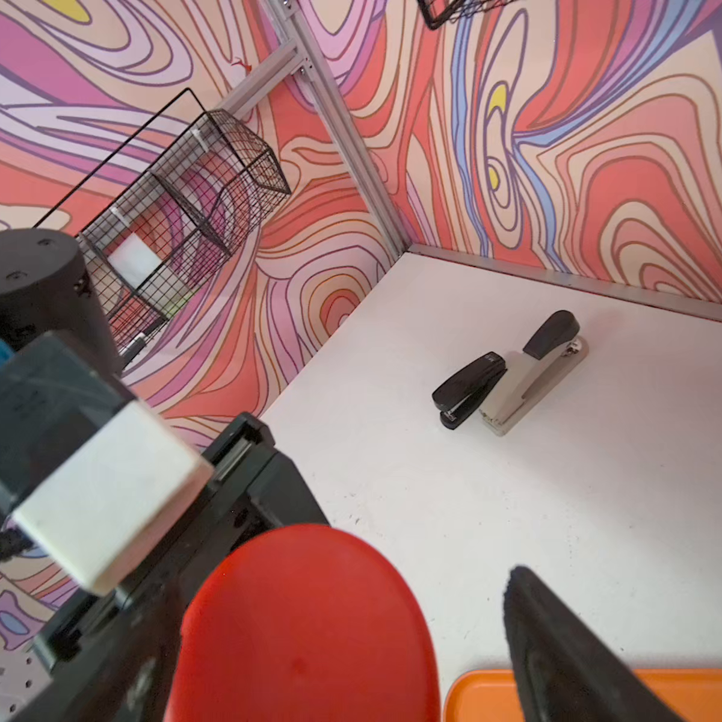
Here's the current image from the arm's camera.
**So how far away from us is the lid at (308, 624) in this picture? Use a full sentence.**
Relative to the camera, the lid at (308, 624) sits at a depth of 0.096 m.

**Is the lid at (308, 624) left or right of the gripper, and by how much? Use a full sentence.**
The off-center distance of the lid at (308, 624) from the gripper centerline is 0.010 m to the left.

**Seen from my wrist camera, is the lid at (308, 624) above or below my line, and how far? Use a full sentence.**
On the wrist cam picture, the lid at (308, 624) is away from where the fingers aim, vertically, by 0.007 m down.

